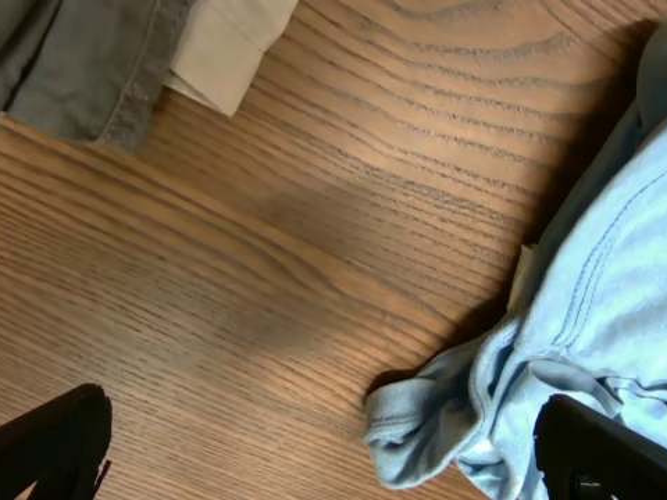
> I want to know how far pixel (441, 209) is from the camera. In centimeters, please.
The camera is 19.1 cm from pixel (441, 209).
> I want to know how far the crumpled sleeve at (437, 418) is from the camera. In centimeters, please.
The camera is 20.4 cm from the crumpled sleeve at (437, 418).
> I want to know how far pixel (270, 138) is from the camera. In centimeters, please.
The camera is 17.8 cm from pixel (270, 138).
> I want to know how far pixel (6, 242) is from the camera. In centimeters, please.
The camera is 18.0 cm from pixel (6, 242).
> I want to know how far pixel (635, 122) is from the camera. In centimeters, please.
The camera is 17.9 cm from pixel (635, 122).
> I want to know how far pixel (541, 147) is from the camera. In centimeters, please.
The camera is 18.8 cm from pixel (541, 147).
